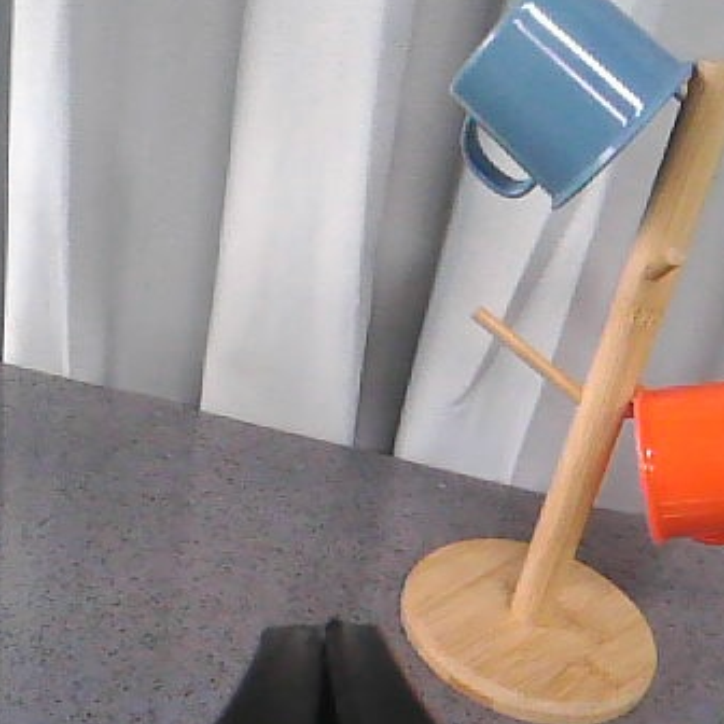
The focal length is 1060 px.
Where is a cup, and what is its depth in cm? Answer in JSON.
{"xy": [567, 78], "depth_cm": 39.8}
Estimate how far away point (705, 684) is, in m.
0.545
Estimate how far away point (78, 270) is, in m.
0.673
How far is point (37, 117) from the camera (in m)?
0.616
